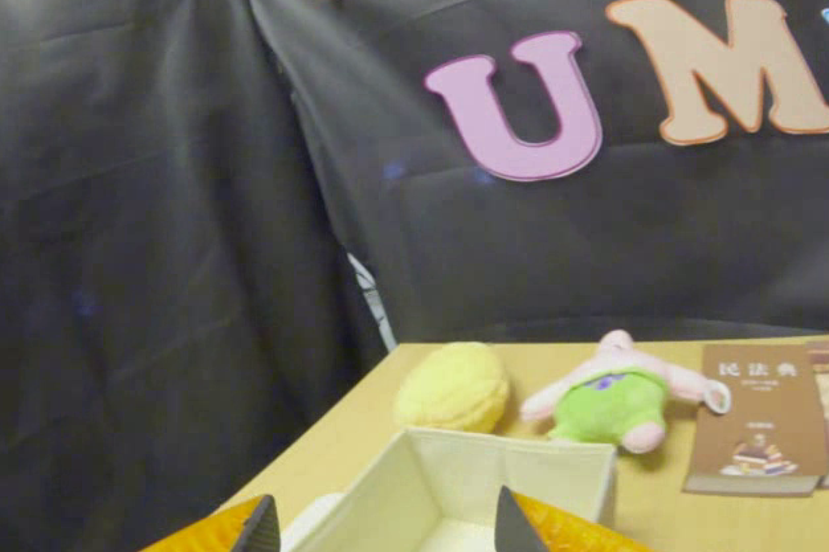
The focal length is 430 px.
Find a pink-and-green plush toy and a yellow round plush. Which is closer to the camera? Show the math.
Pink-and-green plush toy: at (620, 396), depth ≈ 40.7 cm
Yellow round plush: at (454, 385), depth ≈ 55.6 cm
Compare the depths: 40.7 < 55.6
Closer to the camera: pink-and-green plush toy
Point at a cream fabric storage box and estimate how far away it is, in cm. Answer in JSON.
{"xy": [544, 462], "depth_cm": 29.8}
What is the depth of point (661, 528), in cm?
32.1
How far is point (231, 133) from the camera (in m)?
0.77
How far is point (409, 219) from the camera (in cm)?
90.5
